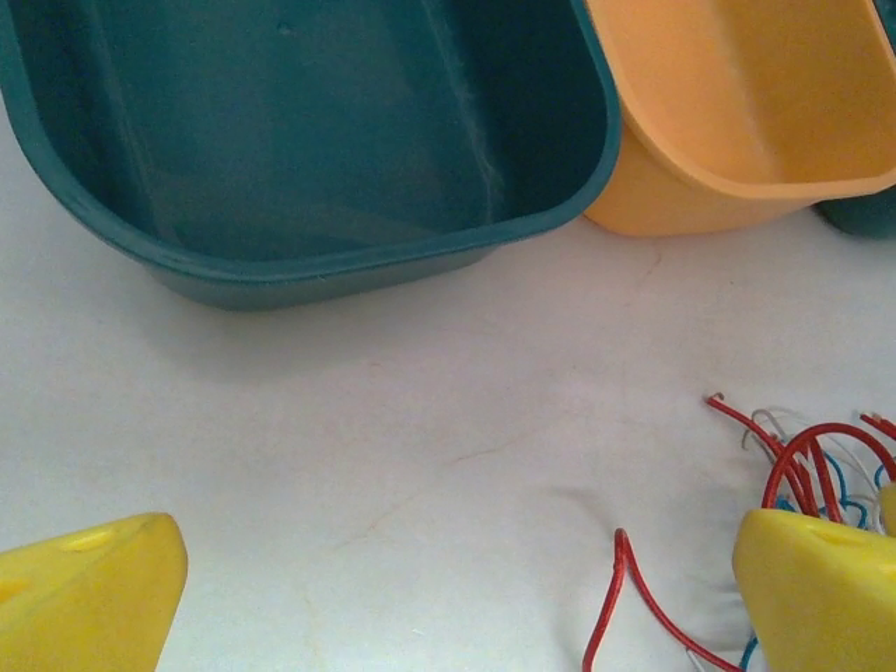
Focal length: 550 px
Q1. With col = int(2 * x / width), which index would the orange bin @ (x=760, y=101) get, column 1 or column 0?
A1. column 1

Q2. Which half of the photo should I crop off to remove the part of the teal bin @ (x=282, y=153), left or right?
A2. left

